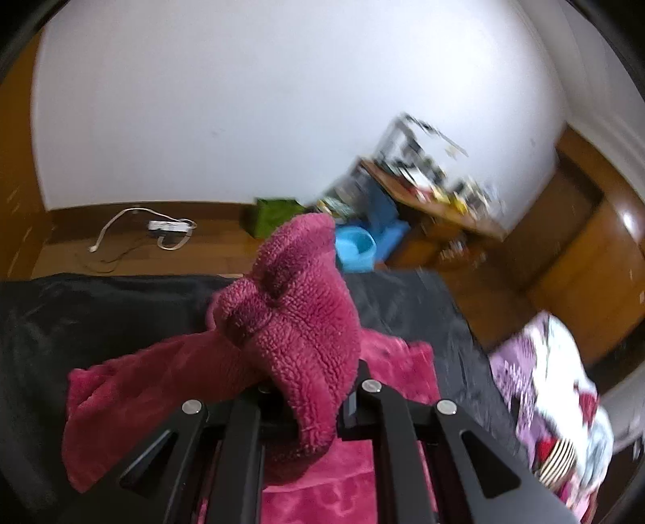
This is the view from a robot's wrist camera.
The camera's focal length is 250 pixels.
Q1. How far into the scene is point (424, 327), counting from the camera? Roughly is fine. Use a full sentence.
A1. Point (424, 327) appears at a camera distance of 0.5 m.

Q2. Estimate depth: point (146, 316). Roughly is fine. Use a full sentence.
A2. Point (146, 316) sits 0.3 m from the camera.

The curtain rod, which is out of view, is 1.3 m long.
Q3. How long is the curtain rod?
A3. The curtain rod is 1.3 m long.

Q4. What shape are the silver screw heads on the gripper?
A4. The screw heads are round.

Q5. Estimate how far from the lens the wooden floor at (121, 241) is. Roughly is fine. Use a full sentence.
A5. The picture puts the wooden floor at (121, 241) at a depth of 1.2 m.

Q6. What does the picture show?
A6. A black gripper holds up part of a fuzzy pink cloth over a black surface, with a cluttered desk and a pile of clothes in the room behind.

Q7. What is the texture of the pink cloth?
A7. Soft, fuzzy and plush

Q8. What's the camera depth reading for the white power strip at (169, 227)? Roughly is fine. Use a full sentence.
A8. The depth of the white power strip at (169, 227) is 1.4 m.

